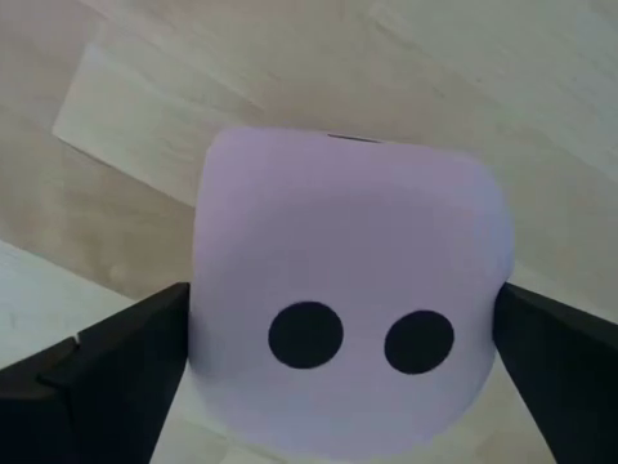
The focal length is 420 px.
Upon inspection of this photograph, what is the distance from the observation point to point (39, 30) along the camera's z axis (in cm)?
13.6

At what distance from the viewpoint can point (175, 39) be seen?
13.9 centimetres

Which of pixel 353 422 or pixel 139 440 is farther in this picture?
pixel 353 422

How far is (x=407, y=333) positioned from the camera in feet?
0.319

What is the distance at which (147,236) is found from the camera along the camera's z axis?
15.9 cm

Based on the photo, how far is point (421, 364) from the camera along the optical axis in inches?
3.91

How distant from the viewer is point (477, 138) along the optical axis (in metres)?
0.157

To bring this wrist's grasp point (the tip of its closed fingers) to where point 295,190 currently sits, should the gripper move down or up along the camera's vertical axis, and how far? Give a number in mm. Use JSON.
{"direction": "up", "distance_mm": 27}

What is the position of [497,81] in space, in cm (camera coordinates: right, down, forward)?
(6.9, -5.4, 15.1)

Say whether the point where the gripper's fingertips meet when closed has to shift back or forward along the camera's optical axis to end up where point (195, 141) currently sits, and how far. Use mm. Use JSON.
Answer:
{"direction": "forward", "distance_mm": 41}

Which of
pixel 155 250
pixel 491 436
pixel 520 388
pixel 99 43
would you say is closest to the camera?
pixel 520 388

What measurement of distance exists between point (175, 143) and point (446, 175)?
0.322 ft

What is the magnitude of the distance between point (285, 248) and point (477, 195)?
4.5 cm

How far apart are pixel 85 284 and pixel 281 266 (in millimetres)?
111

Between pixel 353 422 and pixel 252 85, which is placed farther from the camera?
pixel 252 85

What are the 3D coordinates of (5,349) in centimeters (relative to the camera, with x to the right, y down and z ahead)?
(-12.5, 4.9, 17.0)

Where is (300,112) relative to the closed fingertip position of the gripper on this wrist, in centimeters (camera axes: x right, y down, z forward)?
(-1.3, -6.1, 4.0)

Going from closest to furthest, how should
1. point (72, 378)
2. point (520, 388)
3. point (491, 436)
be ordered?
point (72, 378) < point (520, 388) < point (491, 436)

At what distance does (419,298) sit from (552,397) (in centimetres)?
3.2

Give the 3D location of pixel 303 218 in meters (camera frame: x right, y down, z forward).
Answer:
(-0.001, -0.003, 0.089)

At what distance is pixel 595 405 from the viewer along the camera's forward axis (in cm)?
7.3

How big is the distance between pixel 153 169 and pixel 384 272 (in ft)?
0.325

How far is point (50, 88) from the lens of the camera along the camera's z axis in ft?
0.463

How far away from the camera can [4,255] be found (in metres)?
0.158

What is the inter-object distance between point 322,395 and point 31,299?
13.2cm

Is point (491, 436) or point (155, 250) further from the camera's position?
point (491, 436)

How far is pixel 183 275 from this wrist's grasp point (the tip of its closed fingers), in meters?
0.082
